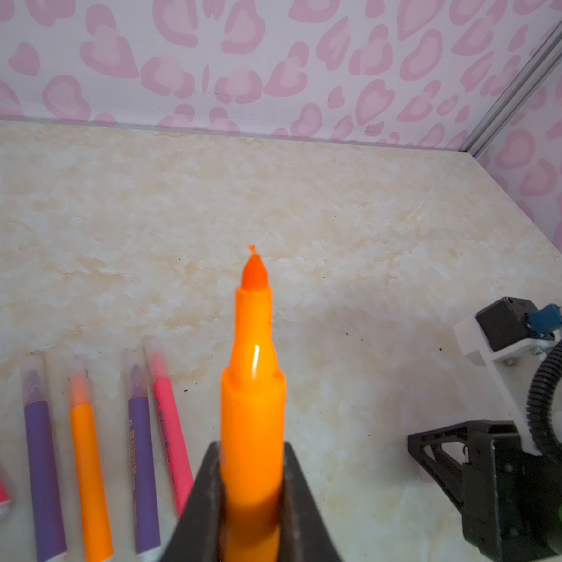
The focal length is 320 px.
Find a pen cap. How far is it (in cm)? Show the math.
Location: (133, 358)
Edge pixels: (133, 349), (136, 396)
Span in the image = √((136 - 133)² + (396 - 349)²) = 47 px
Real span ≈ 3.9 cm
Depth = focal length × real span / span in the image = 320 × 3.9 / 47 = 26.6 cm
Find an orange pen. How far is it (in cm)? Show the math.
Location: (251, 458)
Edge pixels: (222, 403), (284, 405)
Span in the image = √((284 - 222)² + (405 - 403)²) = 62 px
Real span ≈ 1.4 cm
Depth = focal length × real span / span in the image = 320 × 1.4 / 62 = 7.2 cm
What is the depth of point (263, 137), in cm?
53.1
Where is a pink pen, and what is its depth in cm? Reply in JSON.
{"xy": [167, 411], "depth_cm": 24.9}
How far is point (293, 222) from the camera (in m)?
0.422
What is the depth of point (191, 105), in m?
0.487
